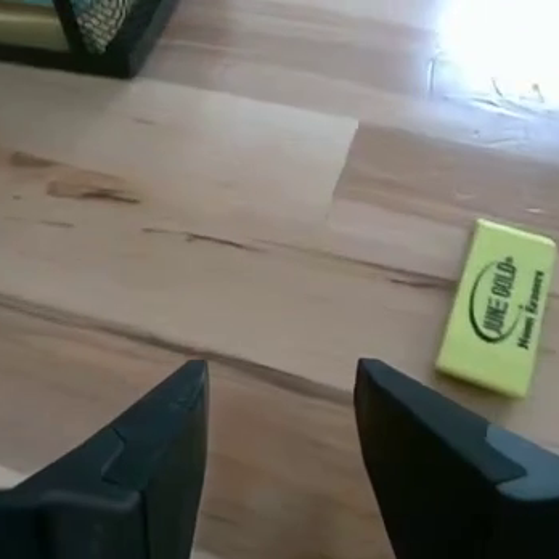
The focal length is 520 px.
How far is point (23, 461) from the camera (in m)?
0.12
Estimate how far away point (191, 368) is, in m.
0.10
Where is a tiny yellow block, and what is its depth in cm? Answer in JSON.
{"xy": [492, 336], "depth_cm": 13.0}
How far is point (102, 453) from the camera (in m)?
0.07
